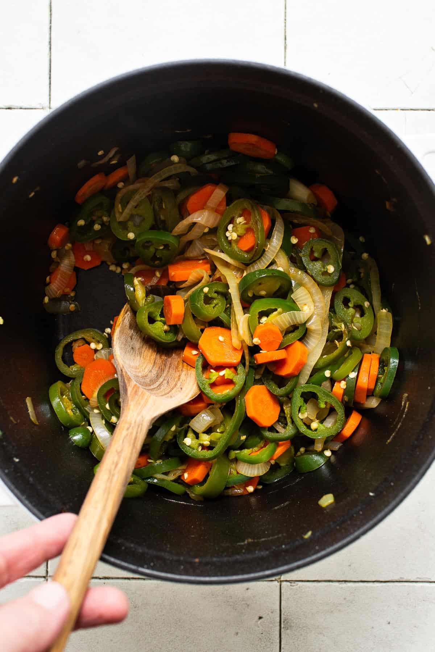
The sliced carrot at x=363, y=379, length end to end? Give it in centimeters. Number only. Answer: 3.0
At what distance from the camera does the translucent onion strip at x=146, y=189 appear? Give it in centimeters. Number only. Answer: 44.1
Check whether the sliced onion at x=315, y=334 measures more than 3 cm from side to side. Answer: no
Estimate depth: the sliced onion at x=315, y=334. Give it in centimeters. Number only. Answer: 44.3
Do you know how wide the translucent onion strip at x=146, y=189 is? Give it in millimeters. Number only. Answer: 7
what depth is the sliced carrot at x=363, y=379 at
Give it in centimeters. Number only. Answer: 43.6
